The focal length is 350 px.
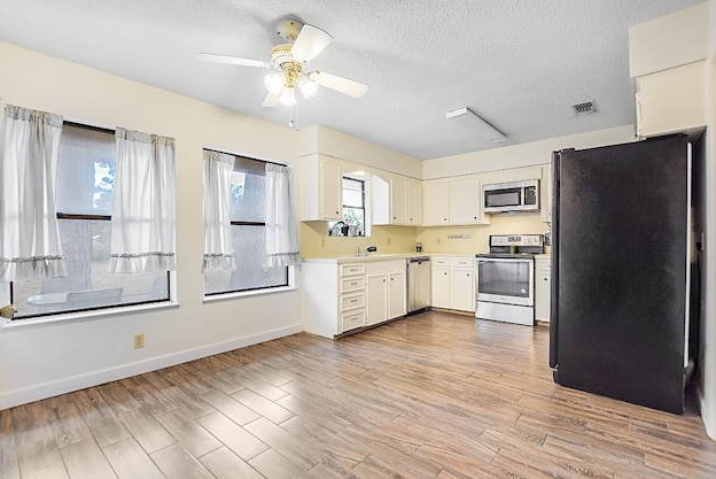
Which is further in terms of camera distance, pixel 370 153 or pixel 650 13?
pixel 370 153

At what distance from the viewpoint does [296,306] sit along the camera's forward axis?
430 centimetres

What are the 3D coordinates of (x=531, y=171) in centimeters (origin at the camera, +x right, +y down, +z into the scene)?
(249, -97, 501)

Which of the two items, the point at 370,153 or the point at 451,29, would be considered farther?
the point at 370,153

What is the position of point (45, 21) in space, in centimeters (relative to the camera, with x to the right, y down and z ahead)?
(-196, -136, 216)

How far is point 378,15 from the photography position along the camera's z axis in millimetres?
2148

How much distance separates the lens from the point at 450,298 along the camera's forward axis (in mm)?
5484

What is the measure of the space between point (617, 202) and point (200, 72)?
334 centimetres

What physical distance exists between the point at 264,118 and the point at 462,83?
216 cm

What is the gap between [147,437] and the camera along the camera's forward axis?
6.66 feet

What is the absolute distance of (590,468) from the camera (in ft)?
5.80

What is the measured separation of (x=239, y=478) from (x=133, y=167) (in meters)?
2.56

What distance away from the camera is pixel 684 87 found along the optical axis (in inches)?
87.8

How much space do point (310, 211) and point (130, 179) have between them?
6.26ft

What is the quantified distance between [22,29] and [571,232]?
4053 mm

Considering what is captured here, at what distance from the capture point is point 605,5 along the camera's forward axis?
6.90 feet

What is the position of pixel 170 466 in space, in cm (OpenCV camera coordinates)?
(-96, 116, 176)

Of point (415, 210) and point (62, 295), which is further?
point (415, 210)

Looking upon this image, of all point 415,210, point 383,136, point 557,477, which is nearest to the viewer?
point 557,477

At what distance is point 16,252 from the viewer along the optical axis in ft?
7.79

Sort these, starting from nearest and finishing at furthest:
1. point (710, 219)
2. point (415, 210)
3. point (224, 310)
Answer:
point (710, 219) < point (224, 310) < point (415, 210)

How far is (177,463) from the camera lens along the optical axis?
179 centimetres

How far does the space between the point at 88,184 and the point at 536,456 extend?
368 centimetres
